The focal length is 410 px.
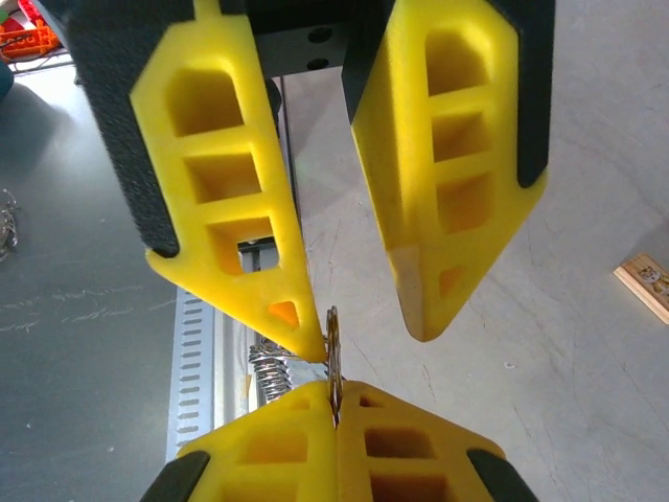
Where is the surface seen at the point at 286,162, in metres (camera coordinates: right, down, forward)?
(-0.051, -0.108, 0.492)

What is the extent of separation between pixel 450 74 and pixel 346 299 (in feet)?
1.092

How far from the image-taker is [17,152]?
549mm

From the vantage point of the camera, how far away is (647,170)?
0.432 m

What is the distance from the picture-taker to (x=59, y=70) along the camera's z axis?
63.2cm

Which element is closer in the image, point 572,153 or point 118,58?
point 118,58

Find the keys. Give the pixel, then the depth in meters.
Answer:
(270, 370), 0.365 meters

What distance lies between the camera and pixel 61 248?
18.24 inches

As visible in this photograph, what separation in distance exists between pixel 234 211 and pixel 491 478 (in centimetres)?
5.6

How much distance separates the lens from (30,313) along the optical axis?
42.6cm

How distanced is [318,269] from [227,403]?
0.496ft

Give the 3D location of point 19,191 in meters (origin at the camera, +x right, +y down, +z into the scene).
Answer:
(-0.392, -0.076, 0.513)

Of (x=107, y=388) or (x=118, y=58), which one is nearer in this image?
(x=118, y=58)

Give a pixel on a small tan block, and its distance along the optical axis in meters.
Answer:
(645, 283), 0.360 meters

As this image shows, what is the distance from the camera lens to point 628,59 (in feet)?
1.690

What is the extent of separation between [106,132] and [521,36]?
0.226 feet

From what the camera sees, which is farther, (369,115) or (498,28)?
(369,115)

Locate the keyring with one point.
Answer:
(332, 339)

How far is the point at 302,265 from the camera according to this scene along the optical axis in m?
0.075

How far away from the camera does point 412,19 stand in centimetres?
6.5
